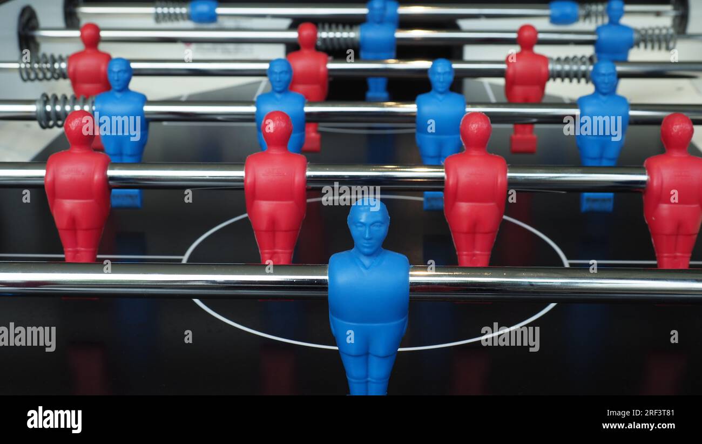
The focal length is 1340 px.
Q1. the camera and the plastic player figurine at (x=369, y=300) less than 13 in apart?
[A] Yes
[B] No
A1. [B]

Q2. the camera and the metal spring at (x=60, y=109) less than 20 in apart?
[A] Yes
[B] No
A2. [B]

Q3. the camera and the red foosball player figure at (x=276, y=191) less than 54 in apart?
[A] No
[B] Yes
A3. [B]

